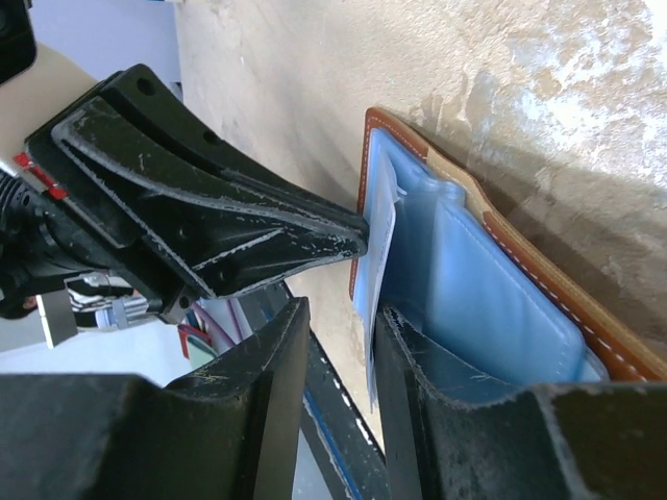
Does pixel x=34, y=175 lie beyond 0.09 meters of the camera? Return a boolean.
True

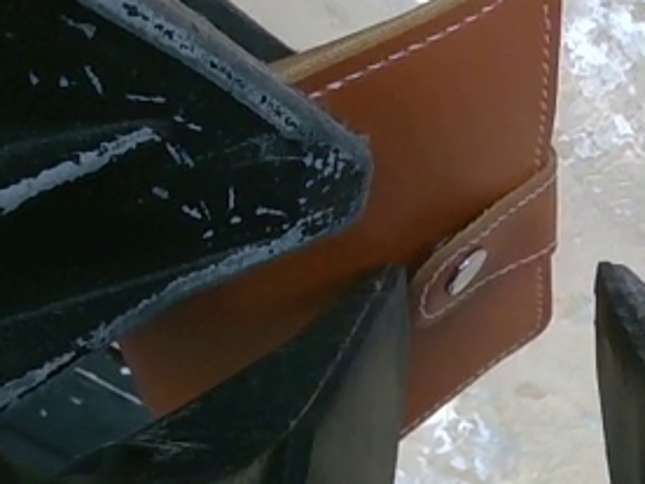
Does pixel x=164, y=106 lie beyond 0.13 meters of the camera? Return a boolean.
False

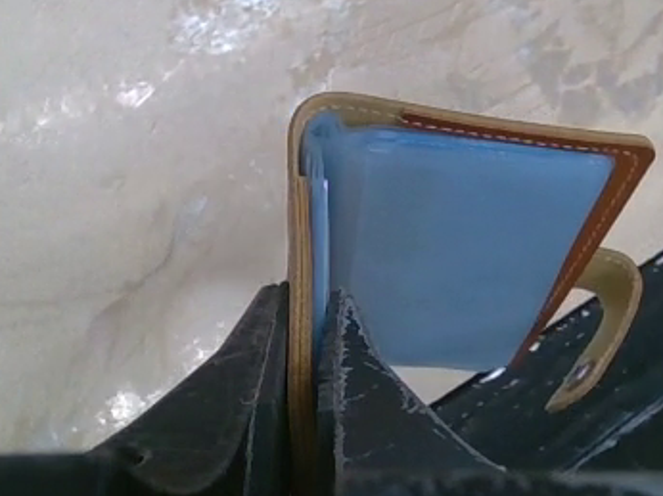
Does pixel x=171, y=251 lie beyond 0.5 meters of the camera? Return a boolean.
False

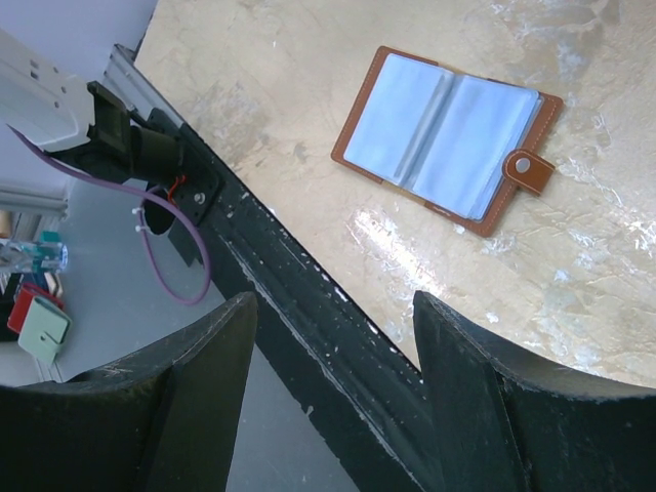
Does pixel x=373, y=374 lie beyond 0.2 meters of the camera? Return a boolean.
True

